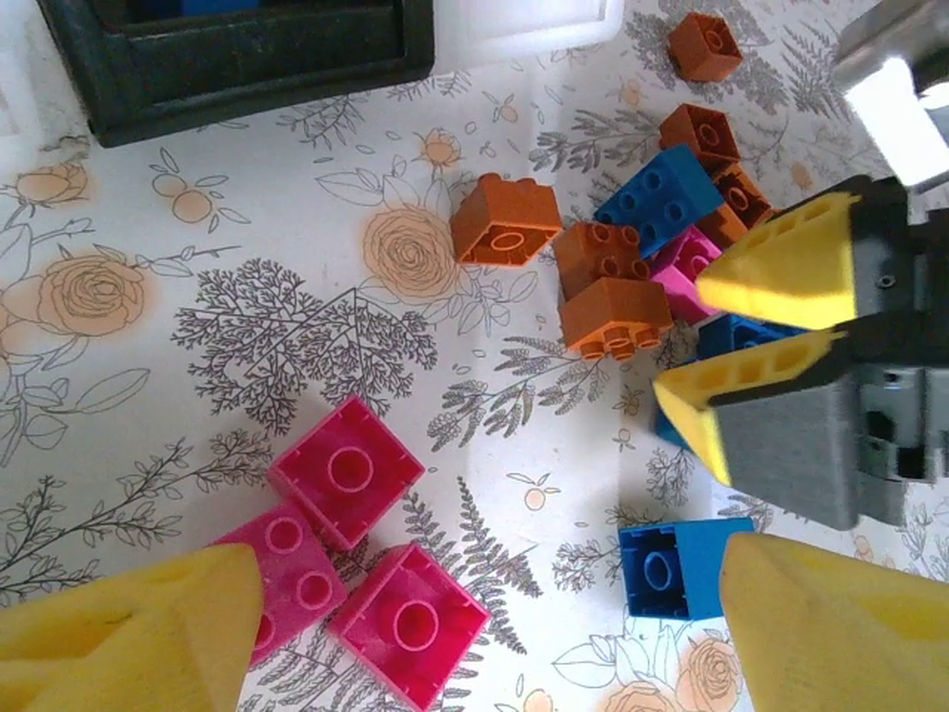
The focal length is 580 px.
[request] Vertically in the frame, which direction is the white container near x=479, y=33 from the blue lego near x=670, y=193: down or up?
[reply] Up
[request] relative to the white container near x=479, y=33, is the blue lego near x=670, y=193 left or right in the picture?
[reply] Right
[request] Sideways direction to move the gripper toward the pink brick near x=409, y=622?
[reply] Left
